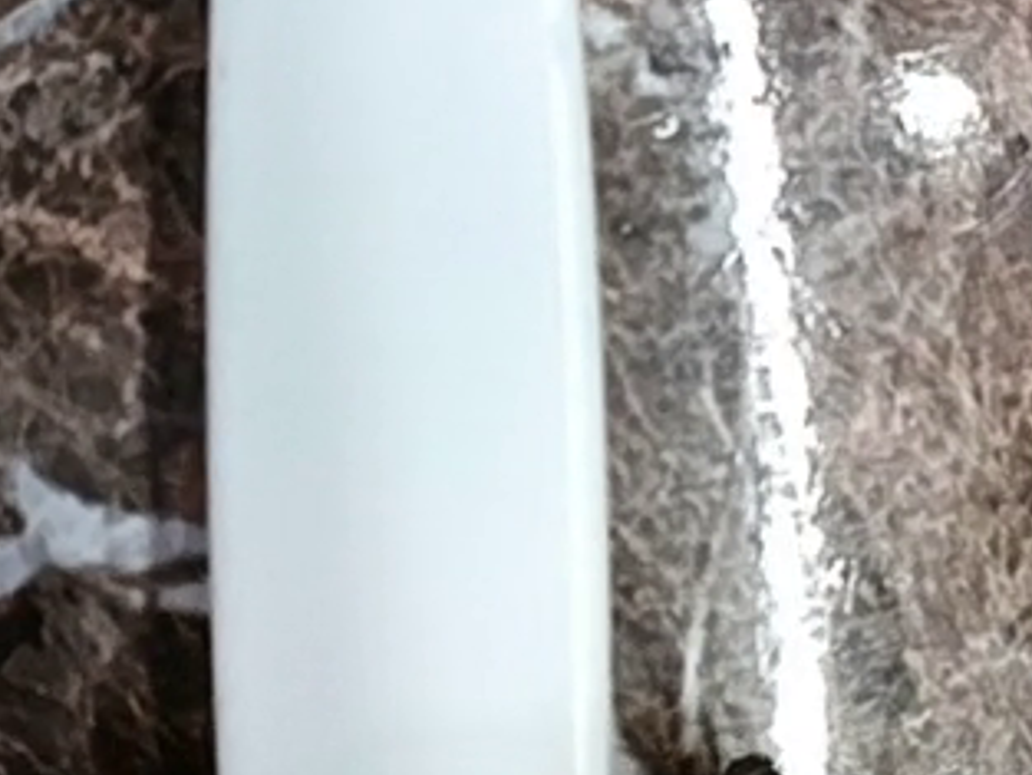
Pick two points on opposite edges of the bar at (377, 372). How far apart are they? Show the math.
Actual span ≈ 2.8 cm
Edges: (208, 377), (597, 367)
Span in the image = √((597 - 208)² + (377 - 367)²) = 389 px
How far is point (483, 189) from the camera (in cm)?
8.1
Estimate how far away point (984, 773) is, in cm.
9.4
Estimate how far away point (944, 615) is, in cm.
9.7
